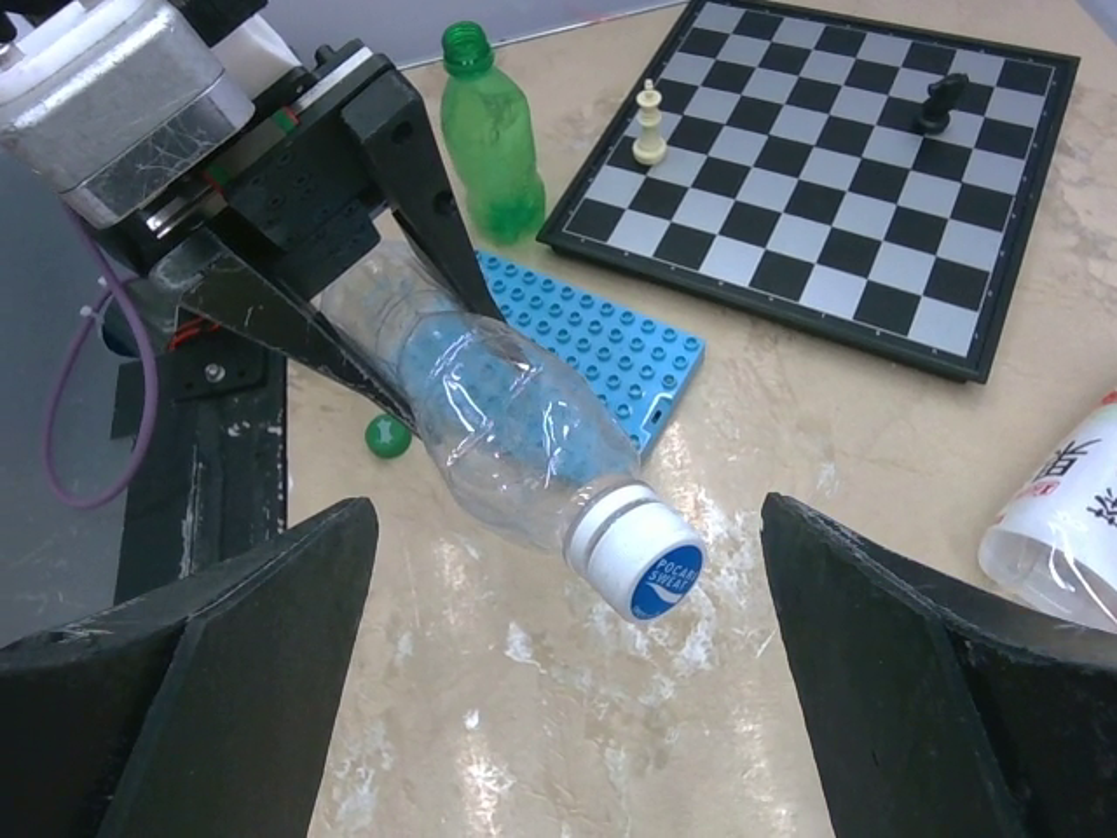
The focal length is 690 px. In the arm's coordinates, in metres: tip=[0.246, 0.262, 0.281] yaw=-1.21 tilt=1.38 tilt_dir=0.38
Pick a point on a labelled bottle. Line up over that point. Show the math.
Labelled bottle: pixel (526, 446)
Going straight down, the gripper lands at: (582, 559)
Offset right in the picture ≈ -0.016 m
Offset up in the picture ≈ 0.035 m
Picture right, in the arm's axes = (cos(yaw), sin(yaw)) = (cos(-1.21), sin(-1.21)) = (0.353, -0.936)
Picture up, in the arm's axes = (-sin(yaw), cos(yaw)) = (0.936, 0.353)
Move = offset right · picture right + offset up · picture up = -0.016 · (0.353, -0.936) + 0.035 · (0.936, 0.353) = (0.027, 0.027) m
Goal = tip + move = (0.246, 0.262) + (0.027, 0.027) = (0.273, 0.289) m
Length of the move = √(0.027² + 0.027²) = 0.038 m
Already lined up (within 0.02 m)? 0.038 ≥ 0.02, so no
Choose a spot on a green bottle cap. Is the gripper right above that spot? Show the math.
Green bottle cap: pixel (466, 53)
Going straight down, the gripper lands at: (582, 559)
Offset right in the picture ≈ -0.072 m
Offset up in the picture ≈ 0.333 m
Picture right, in the arm's axes = (cos(yaw), sin(yaw)) = (cos(-1.21), sin(-1.21)) = (0.353, -0.936)
Picture up, in the arm's axes = (-sin(yaw), cos(yaw)) = (0.936, 0.353)
Move = offset right · picture right + offset up · picture up = -0.072 · (0.353, -0.936) + 0.333 · (0.936, 0.353) = (0.286, 0.185) m
Goal = tip + move = (0.246, 0.262) + (0.286, 0.185) = (0.532, 0.447) m
Length of the move = √(0.286² + 0.185²) = 0.341 m
Lined up (within 0.02 m)? 0.341 ≥ 0.02, so no
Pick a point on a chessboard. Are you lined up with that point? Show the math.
Chessboard: pixel (800, 205)
Going straight down, the gripper lands at: (582, 559)
Offset right in the picture ≈ 0.138 m
Offset up in the picture ≈ 0.319 m
Picture right, in the arm's axes = (cos(yaw), sin(yaw)) = (cos(-1.21), sin(-1.21)) = (0.353, -0.936)
Picture up, in the arm's axes = (-sin(yaw), cos(yaw)) = (0.936, 0.353)
Move = offset right · picture right + offset up · picture up = 0.138 · (0.353, -0.936) + 0.319 · (0.936, 0.353) = (0.347, -0.017) m
Goal = tip + move = (0.246, 0.262) + (0.347, -0.017) = (0.593, 0.245) m
Length of the move = √(0.347² + (-0.017)²) = 0.347 m
Lined up (within 0.02 m)? 0.347 ≥ 0.02, so no
